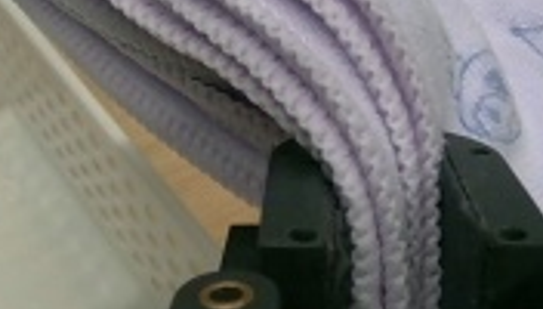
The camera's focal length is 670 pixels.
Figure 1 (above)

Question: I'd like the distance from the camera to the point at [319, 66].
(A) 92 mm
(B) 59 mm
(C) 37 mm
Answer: A

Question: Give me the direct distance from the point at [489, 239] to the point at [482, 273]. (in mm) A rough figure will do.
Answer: 4 mm

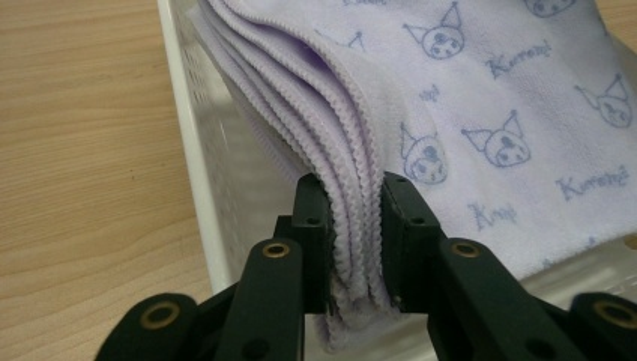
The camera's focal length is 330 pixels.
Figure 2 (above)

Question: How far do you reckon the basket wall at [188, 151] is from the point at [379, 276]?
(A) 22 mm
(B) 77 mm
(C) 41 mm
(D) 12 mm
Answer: B

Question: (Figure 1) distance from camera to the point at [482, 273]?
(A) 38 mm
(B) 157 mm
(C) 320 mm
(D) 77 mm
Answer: D

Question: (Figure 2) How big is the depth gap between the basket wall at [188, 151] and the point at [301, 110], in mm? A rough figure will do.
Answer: 20 mm

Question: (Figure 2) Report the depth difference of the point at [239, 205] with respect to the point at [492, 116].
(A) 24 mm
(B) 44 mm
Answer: B

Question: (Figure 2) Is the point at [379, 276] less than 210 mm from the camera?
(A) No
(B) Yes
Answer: B

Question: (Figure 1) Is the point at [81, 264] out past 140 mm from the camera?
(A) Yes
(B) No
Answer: A

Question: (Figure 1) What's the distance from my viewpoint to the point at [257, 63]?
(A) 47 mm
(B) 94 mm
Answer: B

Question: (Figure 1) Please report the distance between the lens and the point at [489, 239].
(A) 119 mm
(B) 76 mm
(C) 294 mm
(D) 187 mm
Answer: B

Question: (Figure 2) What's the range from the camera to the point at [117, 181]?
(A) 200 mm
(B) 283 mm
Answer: A

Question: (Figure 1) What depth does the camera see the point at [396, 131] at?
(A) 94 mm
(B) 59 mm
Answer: A

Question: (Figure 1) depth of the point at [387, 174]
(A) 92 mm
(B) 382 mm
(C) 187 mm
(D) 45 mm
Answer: A

